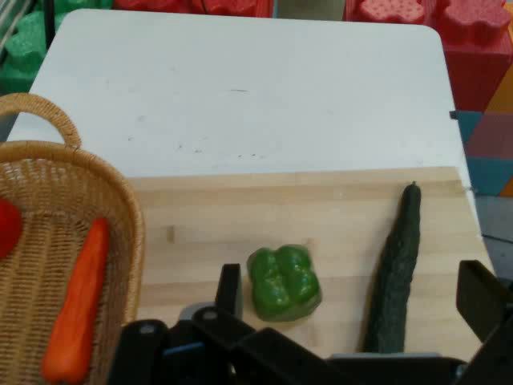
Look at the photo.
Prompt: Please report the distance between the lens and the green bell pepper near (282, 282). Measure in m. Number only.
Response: 0.415

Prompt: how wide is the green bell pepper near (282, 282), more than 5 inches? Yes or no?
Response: no

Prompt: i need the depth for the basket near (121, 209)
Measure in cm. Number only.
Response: 48.9

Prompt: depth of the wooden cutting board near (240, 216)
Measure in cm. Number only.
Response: 53.4

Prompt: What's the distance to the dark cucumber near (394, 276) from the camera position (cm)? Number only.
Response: 47.6

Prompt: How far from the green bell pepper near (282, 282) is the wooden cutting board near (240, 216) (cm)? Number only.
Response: 13.6

